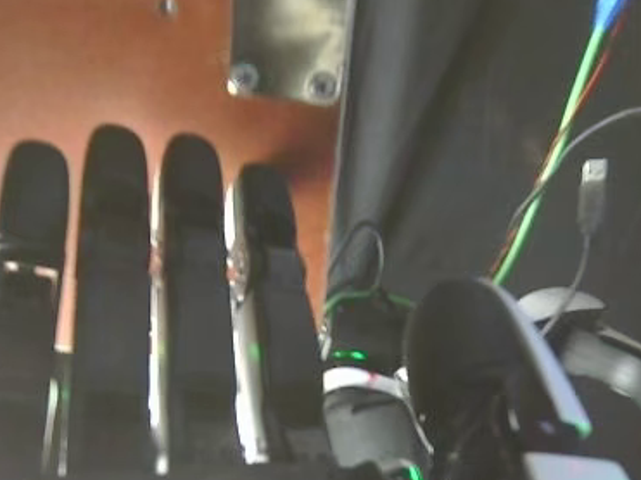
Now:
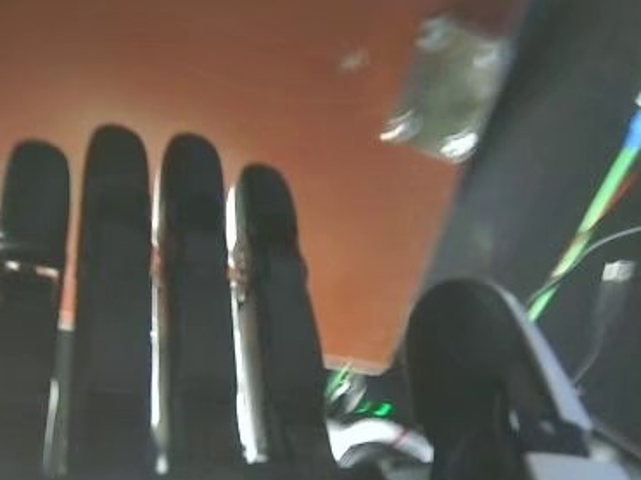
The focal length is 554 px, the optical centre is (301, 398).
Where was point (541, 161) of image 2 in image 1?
[537, 61]
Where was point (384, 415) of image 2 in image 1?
[358, 358]
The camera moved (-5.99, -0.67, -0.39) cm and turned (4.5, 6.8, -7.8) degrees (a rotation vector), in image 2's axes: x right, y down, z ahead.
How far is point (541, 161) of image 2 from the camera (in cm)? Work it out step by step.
In image 1: (537, 61)
Lens distortion: too large to triangulate
Depth: about 69.2 cm
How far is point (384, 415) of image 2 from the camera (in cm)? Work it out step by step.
In image 1: (358, 358)
Lens distortion: small
Without the rotation = (358, 358) rotated by (-4.5, -6.8, 7.8) degrees = (294, 405)
Disparity in x = 294 - 384 = -90 px
Pixels from centre = 294 - 301 = -7 px
Depth = (focal length * move right - pixels from centre * move ahead) / disparity = (554 * (-5.99) - (-7) * (-0.39)) / (-90) = (-3318.46 - 2.73) / (-90) = -3321.19 / (-90) = 36.9 cm
